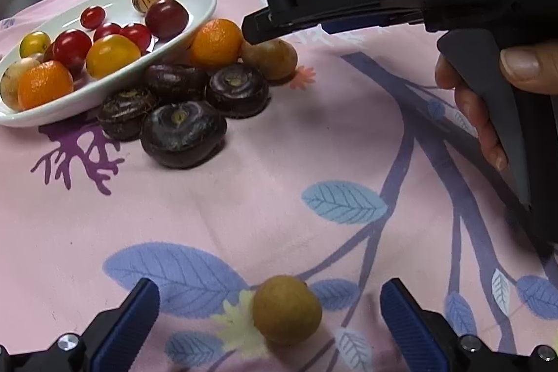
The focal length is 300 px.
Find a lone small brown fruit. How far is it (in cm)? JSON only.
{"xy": [286, 310], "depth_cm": 10.7}
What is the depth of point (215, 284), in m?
0.133
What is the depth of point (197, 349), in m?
0.115
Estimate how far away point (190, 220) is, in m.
0.150
